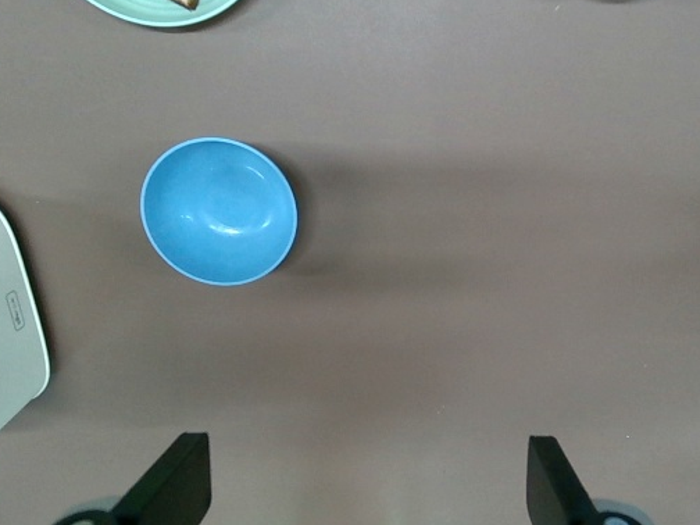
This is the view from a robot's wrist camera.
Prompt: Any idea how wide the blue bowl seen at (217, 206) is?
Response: Best guess: 134 millimeters.

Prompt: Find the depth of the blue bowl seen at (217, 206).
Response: 514 millimeters from the camera.

